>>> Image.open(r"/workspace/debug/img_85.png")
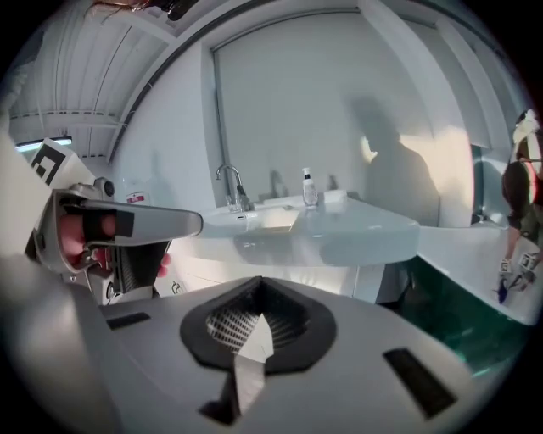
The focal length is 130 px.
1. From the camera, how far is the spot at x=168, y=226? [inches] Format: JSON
{"answer_in": 3.3}
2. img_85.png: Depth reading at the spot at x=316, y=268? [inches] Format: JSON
{"answer_in": 7.9}
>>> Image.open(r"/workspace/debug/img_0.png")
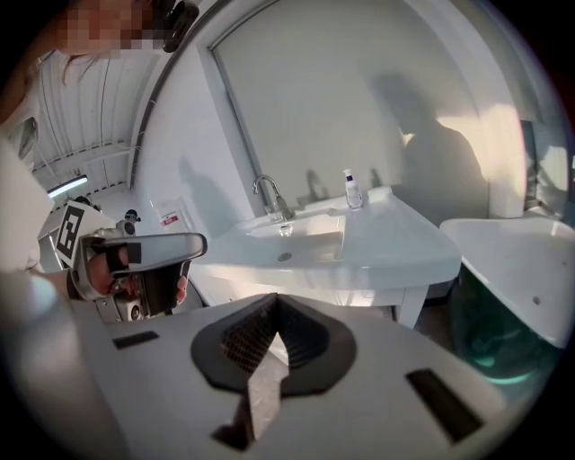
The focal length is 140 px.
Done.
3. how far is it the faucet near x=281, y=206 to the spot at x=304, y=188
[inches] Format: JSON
{"answer_in": 9.5}
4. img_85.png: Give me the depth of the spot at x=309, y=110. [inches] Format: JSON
{"answer_in": 24.7}
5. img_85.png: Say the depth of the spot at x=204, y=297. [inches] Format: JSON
{"answer_in": 2.6}
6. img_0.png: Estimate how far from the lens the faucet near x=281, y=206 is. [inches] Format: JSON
{"answer_in": 26.1}
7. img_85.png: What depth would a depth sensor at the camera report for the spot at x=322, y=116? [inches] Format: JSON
{"answer_in": 24.1}
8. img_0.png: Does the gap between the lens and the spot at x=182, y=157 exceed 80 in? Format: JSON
{"answer": false}
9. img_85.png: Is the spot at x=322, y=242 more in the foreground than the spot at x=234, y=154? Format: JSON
{"answer": true}
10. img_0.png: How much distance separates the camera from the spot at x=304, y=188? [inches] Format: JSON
{"answer_in": 31.7}
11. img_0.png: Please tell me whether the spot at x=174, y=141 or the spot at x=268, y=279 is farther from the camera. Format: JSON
{"answer": "spot at x=174, y=141"}
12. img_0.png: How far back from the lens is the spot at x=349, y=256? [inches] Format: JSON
{"answer_in": 9.3}
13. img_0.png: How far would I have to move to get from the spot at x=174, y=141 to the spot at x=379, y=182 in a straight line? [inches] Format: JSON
{"answer_in": 69.0}
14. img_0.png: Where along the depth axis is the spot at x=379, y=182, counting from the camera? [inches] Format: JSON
{"answer_in": 24.0}
